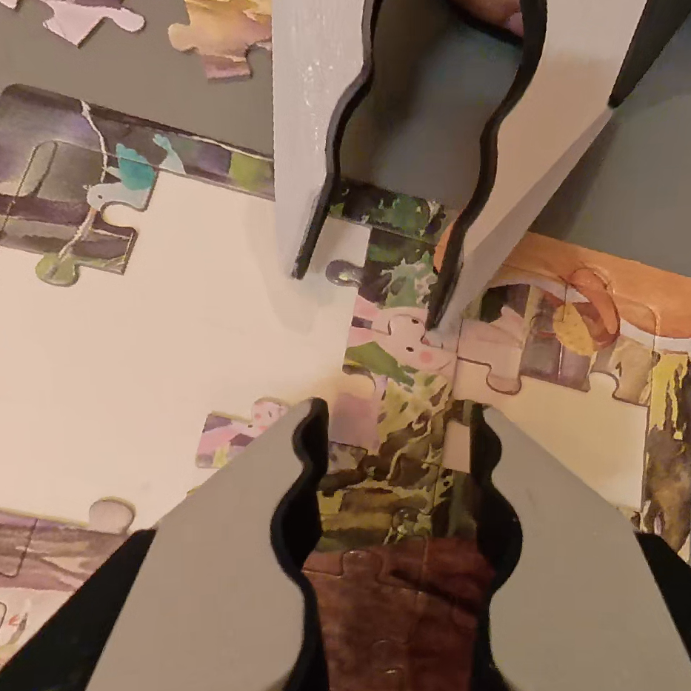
What is the true 3D distance from pixel (369, 318) to pixel (416, 570)? Measure in m. roughly 0.073 metres
Pixel (609, 56) vs pixel (369, 318), which is nearer the lens? pixel (609, 56)
In terms of depth, which comes first from the camera: pixel (627, 444) or pixel (607, 208)? pixel (627, 444)
I need to know: is pixel (251, 228) over 0.5 metres from the camera? True or false? false
